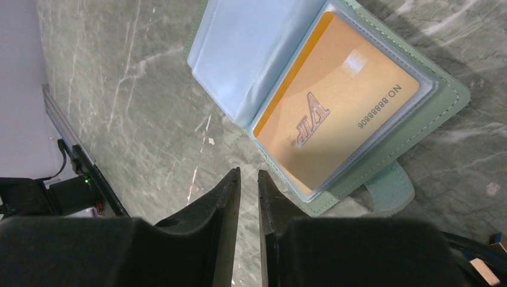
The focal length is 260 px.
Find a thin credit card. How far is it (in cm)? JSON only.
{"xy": [345, 88], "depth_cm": 12.0}
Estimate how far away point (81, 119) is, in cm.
46.6
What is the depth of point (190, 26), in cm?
20.1
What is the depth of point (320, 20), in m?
0.120
